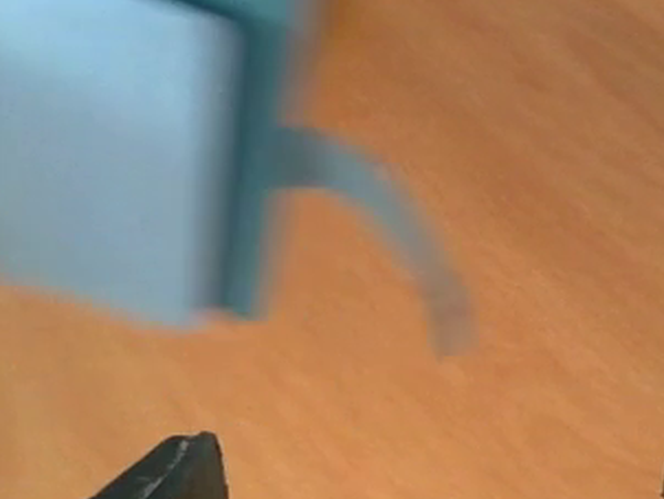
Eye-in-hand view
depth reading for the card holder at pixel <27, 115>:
6.5 in
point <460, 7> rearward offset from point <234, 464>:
3.3 in
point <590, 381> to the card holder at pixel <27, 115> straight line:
12.4 in
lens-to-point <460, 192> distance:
18.1 in
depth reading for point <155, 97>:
6.0 in
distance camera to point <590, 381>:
16.2 in
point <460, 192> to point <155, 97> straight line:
12.7 in
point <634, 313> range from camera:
16.5 in
